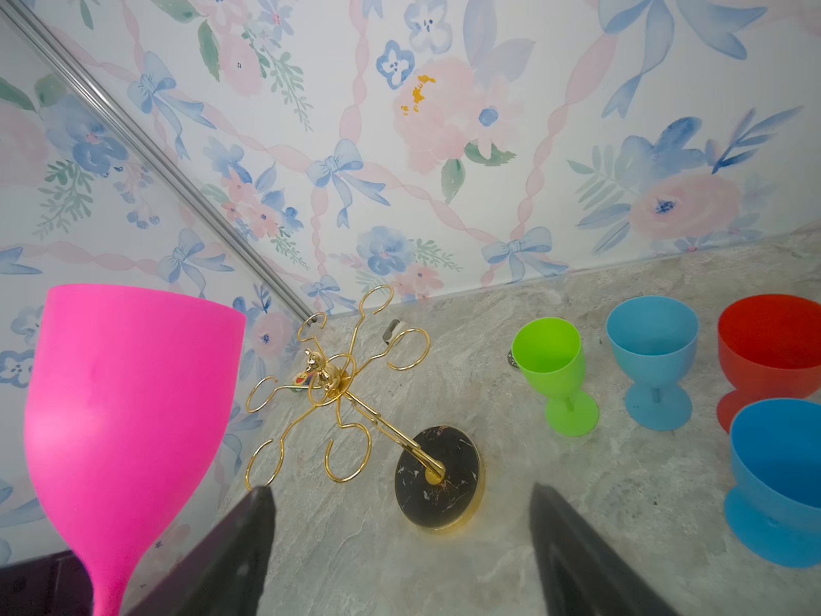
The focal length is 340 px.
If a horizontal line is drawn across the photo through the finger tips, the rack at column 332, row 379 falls above it.
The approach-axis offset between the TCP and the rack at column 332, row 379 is 25 cm.
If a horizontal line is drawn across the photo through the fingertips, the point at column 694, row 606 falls below it.
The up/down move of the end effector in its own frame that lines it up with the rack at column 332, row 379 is 15 cm down.
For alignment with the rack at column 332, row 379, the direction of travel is left.
